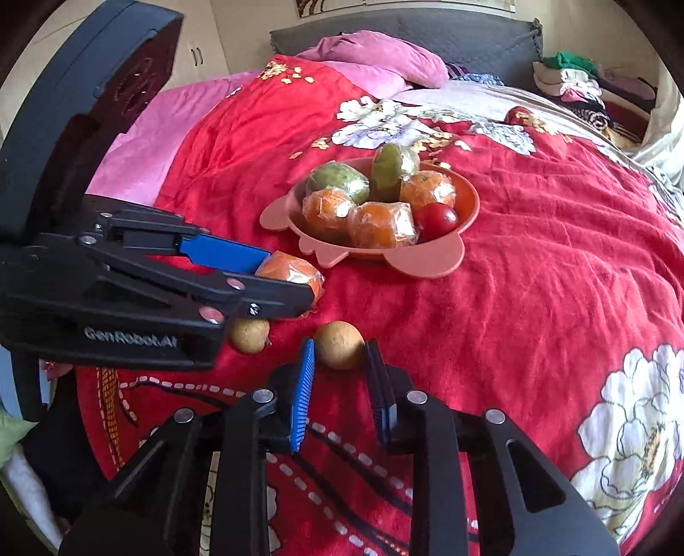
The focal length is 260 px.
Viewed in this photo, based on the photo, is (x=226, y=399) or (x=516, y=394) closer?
(x=516, y=394)

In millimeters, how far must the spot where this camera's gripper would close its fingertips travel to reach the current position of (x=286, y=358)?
28

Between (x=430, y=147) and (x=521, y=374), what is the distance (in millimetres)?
255

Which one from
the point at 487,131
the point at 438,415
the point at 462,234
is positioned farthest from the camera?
the point at 487,131

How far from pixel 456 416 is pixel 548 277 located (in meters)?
0.10

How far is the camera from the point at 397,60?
645mm

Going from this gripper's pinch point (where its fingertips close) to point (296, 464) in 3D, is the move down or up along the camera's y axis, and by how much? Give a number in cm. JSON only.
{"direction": "down", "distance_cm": 4.3}

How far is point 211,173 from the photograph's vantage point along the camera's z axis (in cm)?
33.1

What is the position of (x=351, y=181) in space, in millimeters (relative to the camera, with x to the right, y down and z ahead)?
(10, -79, 196)

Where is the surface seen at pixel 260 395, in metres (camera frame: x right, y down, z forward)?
(-0.025, 0.037, 0.076)

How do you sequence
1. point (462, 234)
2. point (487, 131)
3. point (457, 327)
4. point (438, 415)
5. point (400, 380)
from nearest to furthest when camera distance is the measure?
point (438, 415) → point (400, 380) → point (457, 327) → point (462, 234) → point (487, 131)

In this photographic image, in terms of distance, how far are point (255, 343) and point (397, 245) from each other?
3.86 inches

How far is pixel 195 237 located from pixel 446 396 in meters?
0.15

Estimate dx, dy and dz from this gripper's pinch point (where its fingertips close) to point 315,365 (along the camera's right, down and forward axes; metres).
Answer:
(-0.012, 0.005, -0.005)

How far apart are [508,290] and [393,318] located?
64 mm

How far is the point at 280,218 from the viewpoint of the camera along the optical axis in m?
0.20

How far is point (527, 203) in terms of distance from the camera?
167 mm

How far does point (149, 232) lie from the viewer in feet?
0.36

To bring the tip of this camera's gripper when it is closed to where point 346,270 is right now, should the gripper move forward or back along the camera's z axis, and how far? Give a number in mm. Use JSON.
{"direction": "forward", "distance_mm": 28}

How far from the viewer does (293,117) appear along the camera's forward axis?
0.38m

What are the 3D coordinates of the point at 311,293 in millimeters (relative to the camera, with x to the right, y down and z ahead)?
(-13, 6, 130)

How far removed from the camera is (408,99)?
58.5 cm

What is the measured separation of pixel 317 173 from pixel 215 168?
0.748 ft

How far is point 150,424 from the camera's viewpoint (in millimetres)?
108

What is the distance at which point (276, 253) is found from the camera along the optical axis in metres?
0.15

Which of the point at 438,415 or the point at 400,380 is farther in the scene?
the point at 400,380

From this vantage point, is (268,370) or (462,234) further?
(462,234)
